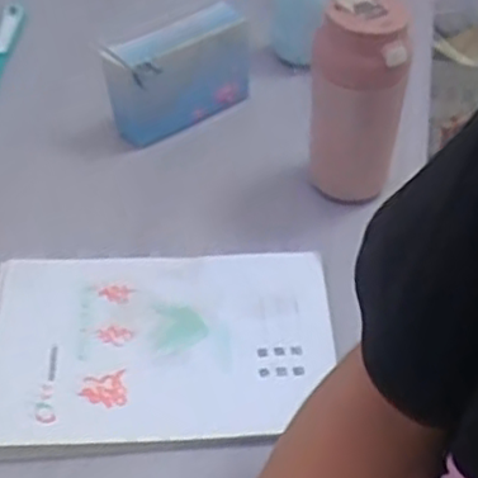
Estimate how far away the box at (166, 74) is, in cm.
77.4
